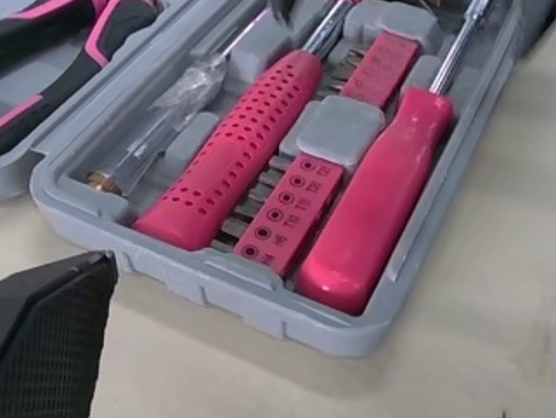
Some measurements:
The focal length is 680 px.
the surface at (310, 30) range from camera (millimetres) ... 256
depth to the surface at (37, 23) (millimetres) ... 250
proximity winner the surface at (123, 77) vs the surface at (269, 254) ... surface at (269, 254)
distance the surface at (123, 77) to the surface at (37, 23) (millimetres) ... 49
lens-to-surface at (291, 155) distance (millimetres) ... 211
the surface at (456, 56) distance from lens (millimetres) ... 234
